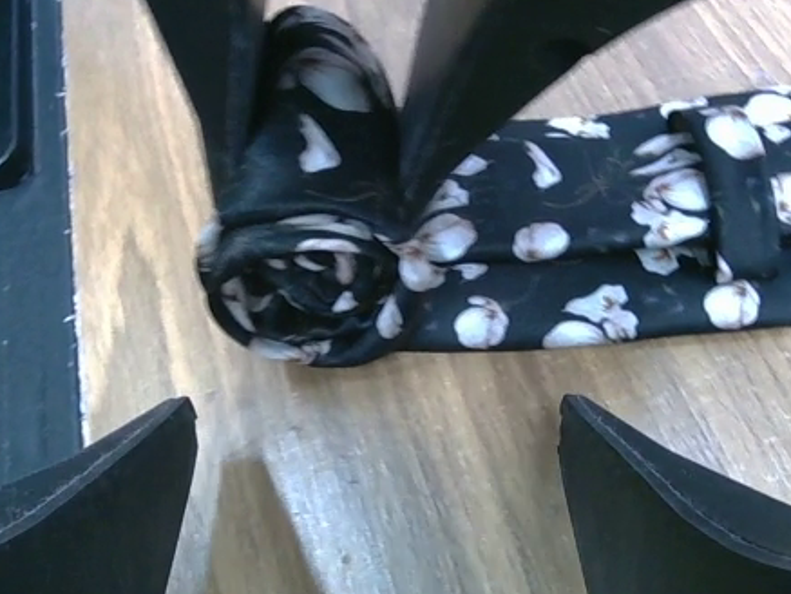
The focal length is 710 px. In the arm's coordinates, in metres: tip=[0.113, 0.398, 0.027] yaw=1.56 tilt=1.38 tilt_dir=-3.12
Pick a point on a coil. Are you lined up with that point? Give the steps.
Coil: pixel (295, 254)
Going straight down, the gripper lands at: (386, 436)
Offset right in the picture ≈ -0.009 m
Offset up in the picture ≈ 0.019 m
Picture right, in the arm's axes = (cos(yaw), sin(yaw)) = (cos(1.56), sin(1.56)) = (0.011, 1.000)
Picture up, in the arm's axes = (-sin(yaw), cos(yaw)) = (-1.000, 0.011)
Move = offset right * picture right + offset up * picture up = -0.009 * (0.011, 1.000) + 0.019 * (-1.000, 0.011) = (-0.019, -0.009) m
New position = tip + move = (0.113, 0.398) + (-0.019, -0.009) = (0.094, 0.389) m
Distance to move = sqrt((-0.019)^2 + (-0.009)^2) = 0.021 m
Lined up (within 0.02 m)? 0.021 >= 0.02, so no
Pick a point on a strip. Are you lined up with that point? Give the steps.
Strip: pixel (726, 236)
Going straight down, the gripper lands at: (386, 436)
Offset right in the picture ≈ 0.077 m
Offset up in the picture ≈ 0.033 m
Picture right, in the arm's axes = (cos(yaw), sin(yaw)) = (cos(1.56), sin(1.56)) = (0.011, 1.000)
Picture up, in the arm's axes = (-sin(yaw), cos(yaw)) = (-1.000, 0.011)
Move = offset right * picture right + offset up * picture up = 0.077 * (0.011, 1.000) + 0.033 * (-1.000, 0.011) = (-0.032, 0.077) m
New position = tip + move = (0.113, 0.398) + (-0.032, 0.077) = (0.081, 0.475) m
Distance to move = sqrt((-0.032)^2 + 0.077^2) = 0.083 m
Lined up (within 0.02 m)? 0.083 >= 0.02, so no
